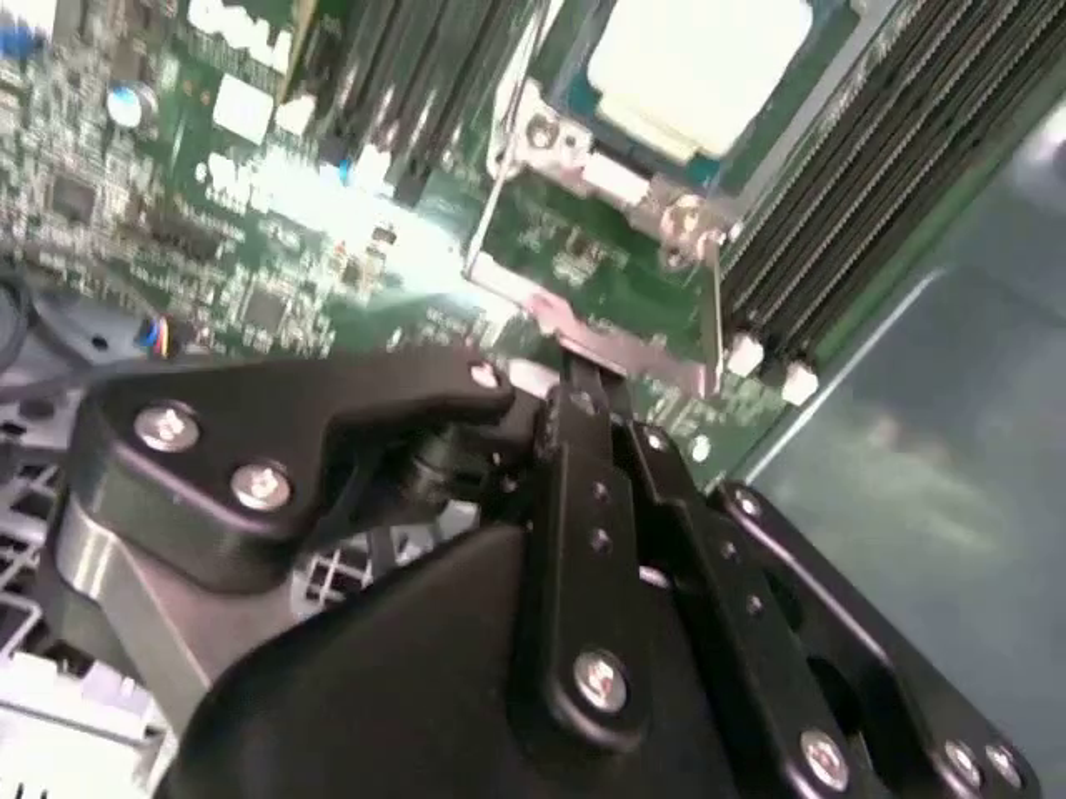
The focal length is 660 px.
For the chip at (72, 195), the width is 1 centimetre.
